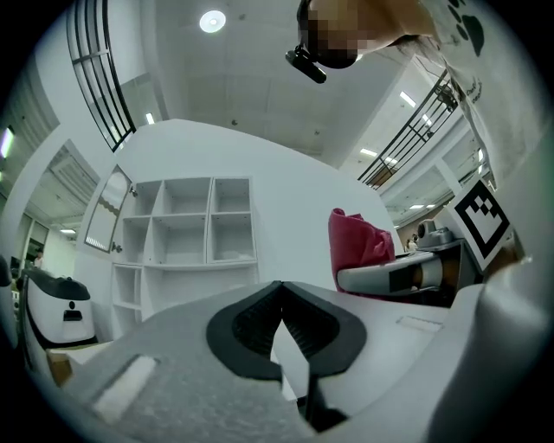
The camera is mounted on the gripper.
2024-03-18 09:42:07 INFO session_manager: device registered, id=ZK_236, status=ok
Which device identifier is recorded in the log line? The recorded device identifier is ZK_236.
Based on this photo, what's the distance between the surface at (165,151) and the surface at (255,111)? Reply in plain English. As the crow flies, the surface at (165,151) to the surface at (255,111) is 12 feet.
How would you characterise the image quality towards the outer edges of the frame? Dark, distorted and somewhat blurred.
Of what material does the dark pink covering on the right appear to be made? It appears to be made of fabric.
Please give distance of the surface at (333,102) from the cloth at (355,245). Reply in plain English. Between the surface at (333,102) and the cloth at (355,245), the distance is 18 feet.
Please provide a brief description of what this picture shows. A wide-angle view over a dark gripper shows a bright white interior with an empty shelving unit, a chair with a dark pink covering, and a person leaning in from above.
